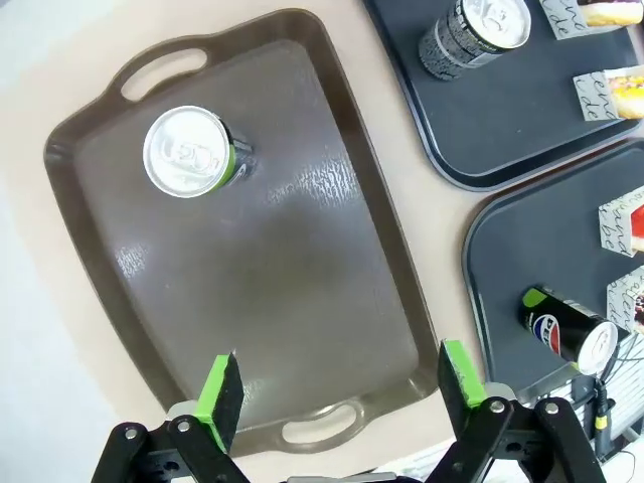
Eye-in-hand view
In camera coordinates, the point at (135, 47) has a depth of 26.5 cm.
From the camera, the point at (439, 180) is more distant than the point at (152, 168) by 13.5 cm.
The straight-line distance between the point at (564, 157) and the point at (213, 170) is 34.6 cm.
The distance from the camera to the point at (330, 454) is 39.6 cm.
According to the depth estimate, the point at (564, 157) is 32.1 cm from the camera.
